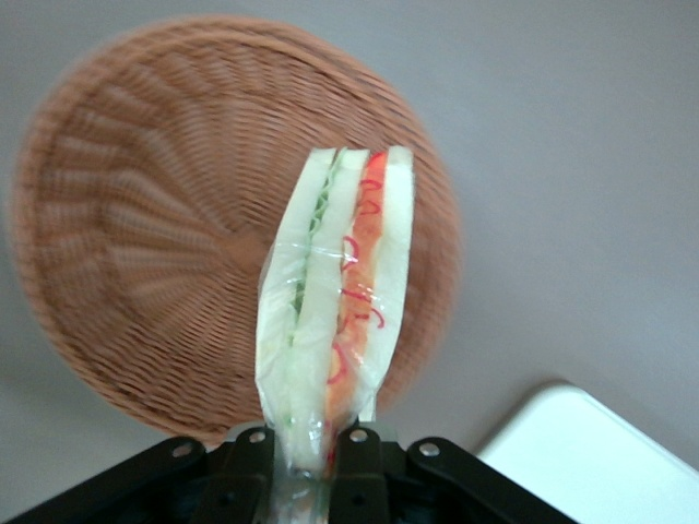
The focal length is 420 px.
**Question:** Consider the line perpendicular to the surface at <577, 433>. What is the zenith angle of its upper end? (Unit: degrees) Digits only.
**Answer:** 0

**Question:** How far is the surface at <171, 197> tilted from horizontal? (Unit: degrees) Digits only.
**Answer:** 1

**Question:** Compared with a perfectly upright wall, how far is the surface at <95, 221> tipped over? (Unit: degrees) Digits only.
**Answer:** 41

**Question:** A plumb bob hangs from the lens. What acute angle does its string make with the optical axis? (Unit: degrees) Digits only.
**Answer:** 16

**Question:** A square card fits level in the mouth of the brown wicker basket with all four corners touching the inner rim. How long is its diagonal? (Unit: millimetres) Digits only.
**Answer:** 268

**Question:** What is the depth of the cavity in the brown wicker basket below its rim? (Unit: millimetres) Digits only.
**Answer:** 50

